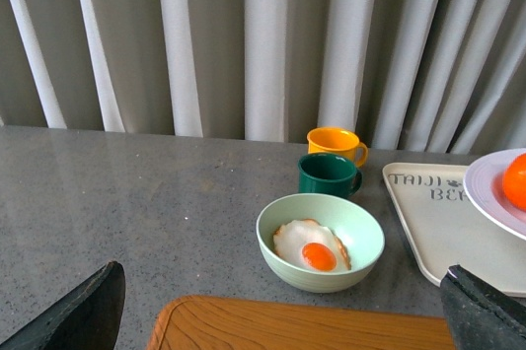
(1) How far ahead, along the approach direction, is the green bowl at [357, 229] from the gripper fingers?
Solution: Approximately 0.278 m
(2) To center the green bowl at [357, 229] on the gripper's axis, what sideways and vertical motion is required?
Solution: Right: 0.117 m, down: 0.181 m
